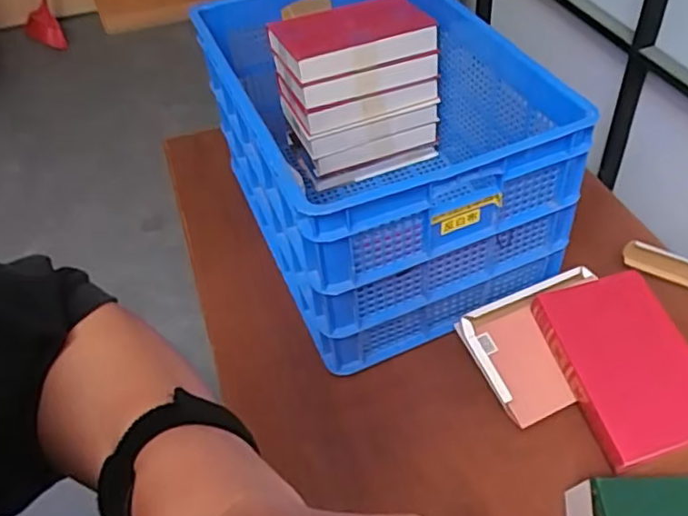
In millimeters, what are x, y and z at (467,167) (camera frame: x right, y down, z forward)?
(162, -119, 788)

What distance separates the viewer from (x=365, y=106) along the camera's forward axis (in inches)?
48.93

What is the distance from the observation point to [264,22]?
47.77 inches

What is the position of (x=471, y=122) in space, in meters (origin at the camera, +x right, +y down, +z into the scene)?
(0.263, -0.280, 1.235)

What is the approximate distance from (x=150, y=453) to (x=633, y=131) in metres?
1.191

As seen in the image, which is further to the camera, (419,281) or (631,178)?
(631,178)

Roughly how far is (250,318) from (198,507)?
86.3cm

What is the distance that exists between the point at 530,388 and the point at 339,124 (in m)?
0.638

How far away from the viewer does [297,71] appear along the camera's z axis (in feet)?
3.733

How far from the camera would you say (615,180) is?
4.291ft

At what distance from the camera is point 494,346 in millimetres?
994

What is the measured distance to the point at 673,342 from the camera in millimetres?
942

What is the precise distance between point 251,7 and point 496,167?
2.112 feet

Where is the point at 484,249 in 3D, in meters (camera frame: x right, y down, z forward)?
(0.223, -0.015, 0.956)

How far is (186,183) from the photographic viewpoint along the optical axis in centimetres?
145.1

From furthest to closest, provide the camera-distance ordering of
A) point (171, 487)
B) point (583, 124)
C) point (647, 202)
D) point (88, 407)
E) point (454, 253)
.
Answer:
1. point (647, 202)
2. point (454, 253)
3. point (583, 124)
4. point (88, 407)
5. point (171, 487)

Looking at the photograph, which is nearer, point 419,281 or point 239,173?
point 419,281

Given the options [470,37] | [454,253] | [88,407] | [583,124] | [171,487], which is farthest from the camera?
[470,37]

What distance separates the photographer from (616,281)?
3.360ft

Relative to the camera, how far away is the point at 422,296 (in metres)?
0.970

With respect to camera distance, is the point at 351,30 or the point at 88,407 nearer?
the point at 88,407

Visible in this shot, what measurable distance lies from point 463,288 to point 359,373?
0.218 m

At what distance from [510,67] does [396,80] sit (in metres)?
0.270
